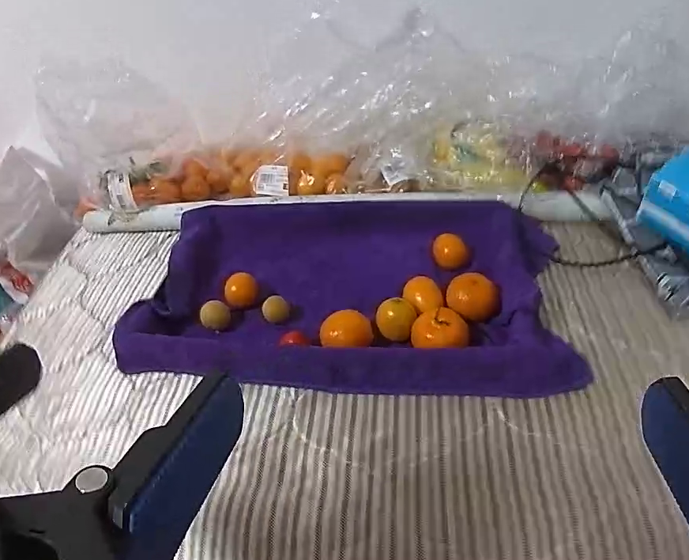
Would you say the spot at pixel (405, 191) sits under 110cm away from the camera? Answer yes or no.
yes
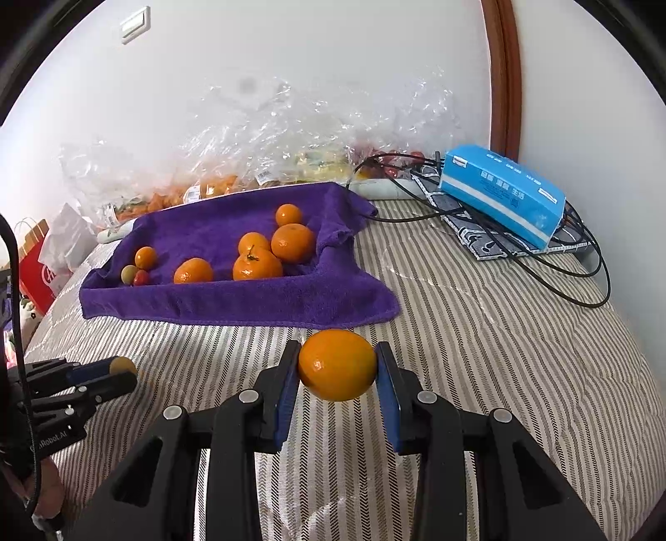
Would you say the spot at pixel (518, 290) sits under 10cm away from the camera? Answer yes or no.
no
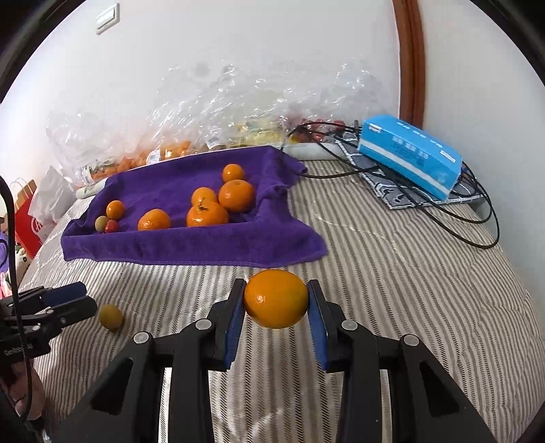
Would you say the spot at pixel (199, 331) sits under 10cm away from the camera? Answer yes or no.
yes
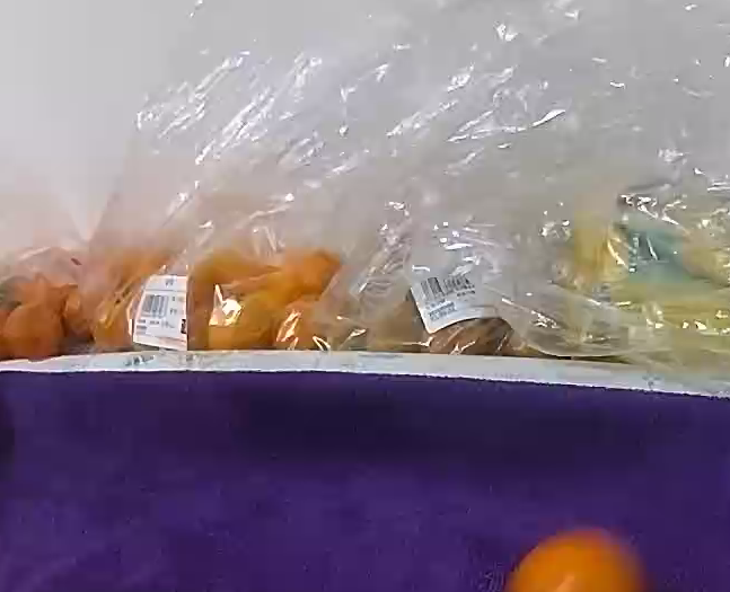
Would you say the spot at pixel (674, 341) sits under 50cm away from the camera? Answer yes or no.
yes
